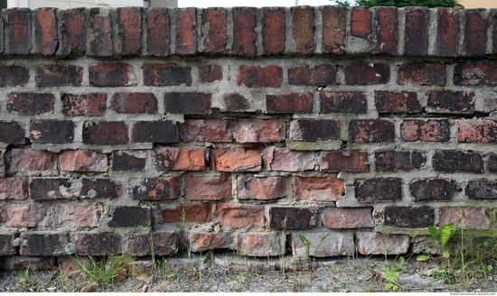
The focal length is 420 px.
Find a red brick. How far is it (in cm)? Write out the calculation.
Pixel: (235, 159)
Opposite edges: (209, 159), (260, 160)
Span in pixels = √((260 - 209)² + (160 - 159)²) = 51 px
Physical span ≈ 15.5 cm
Depth = focal length · physical span / span in pixels = 420 · 15.5 / 51 = 127.6 cm
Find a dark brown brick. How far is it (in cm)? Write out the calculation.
Pixel: (379, 189)
Opposite edges: (355, 189), (401, 189)
Span in pixels = 401 - 355 = 46 px
Physical span ≈ 13.8 cm
Depth = focal length · physical span / span in pixels = 420 · 13.8 / 46 = 126.0 cm
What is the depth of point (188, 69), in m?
1.231
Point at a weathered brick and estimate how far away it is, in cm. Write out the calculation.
Pixel: (348, 217)
Opposite edges: (323, 217), (372, 217)
Span in pixels = 372 - 323 = 49 px
Physical span ≈ 15.0 cm
Depth = focal length · physical span / span in pixels = 420 · 15.0 / 49 = 128.6 cm
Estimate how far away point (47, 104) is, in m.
1.230
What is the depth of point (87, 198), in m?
1.246
